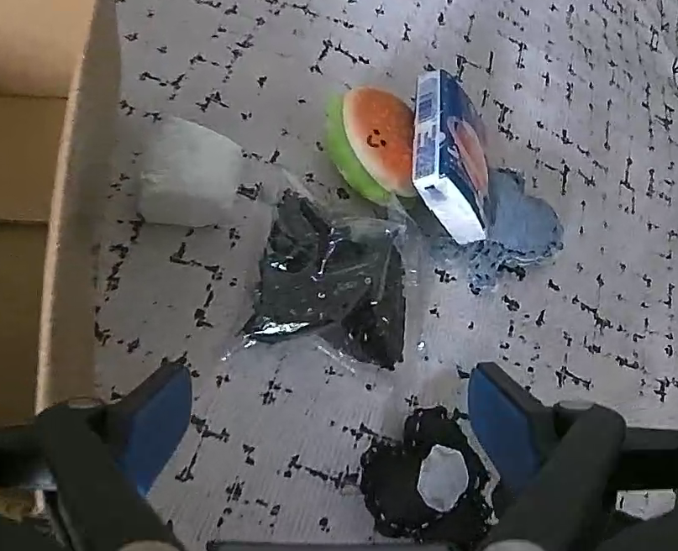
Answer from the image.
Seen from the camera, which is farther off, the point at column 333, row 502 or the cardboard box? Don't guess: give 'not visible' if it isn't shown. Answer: the point at column 333, row 502
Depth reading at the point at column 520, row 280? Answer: 312 mm
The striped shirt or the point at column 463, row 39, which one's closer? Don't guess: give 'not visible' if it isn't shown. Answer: not visible
